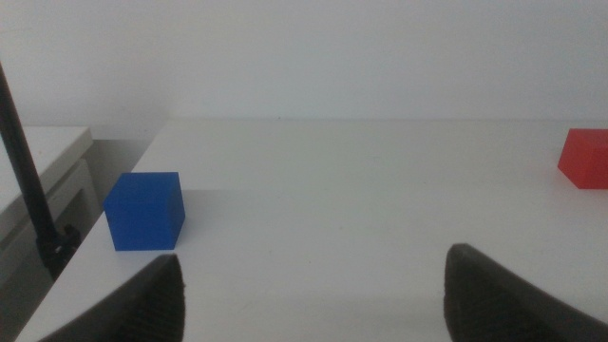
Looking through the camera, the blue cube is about 36.0 cm away.
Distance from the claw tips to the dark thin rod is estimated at 42.2 cm.
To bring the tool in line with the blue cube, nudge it left.
